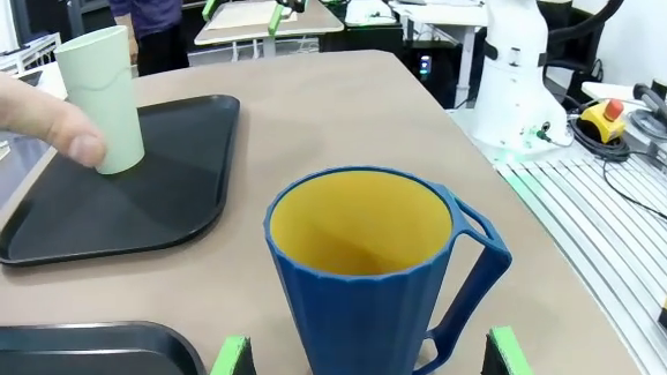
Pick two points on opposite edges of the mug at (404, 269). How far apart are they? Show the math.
Actual size ~ 9.7 cm
Edges: (291, 310), (500, 236)
Apparent size = sqrt((500 - 291)**2 + (310 - 236)**2) = 222 px
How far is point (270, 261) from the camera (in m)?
0.313
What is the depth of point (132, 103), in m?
0.405
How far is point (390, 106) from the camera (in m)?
0.565
